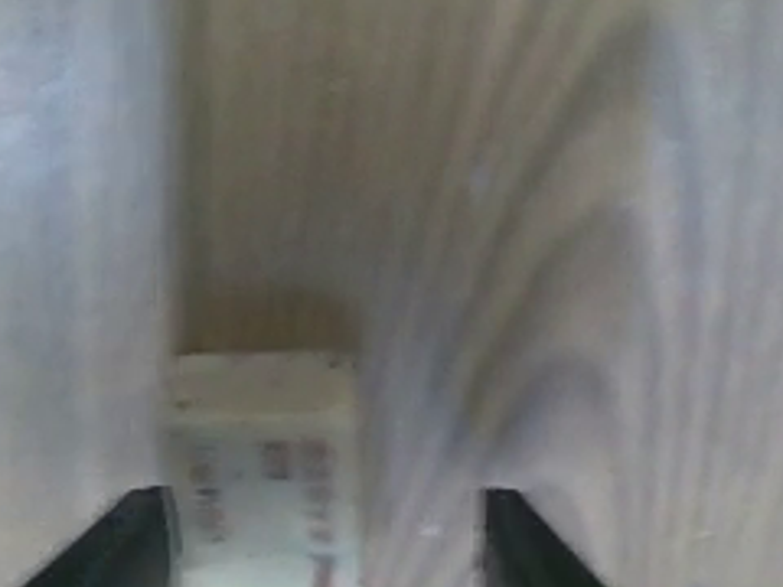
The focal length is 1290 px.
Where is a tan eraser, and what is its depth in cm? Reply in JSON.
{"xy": [269, 481], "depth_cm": 14.2}
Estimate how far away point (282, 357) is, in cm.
14.5
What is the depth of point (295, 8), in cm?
12.5
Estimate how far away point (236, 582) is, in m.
0.150
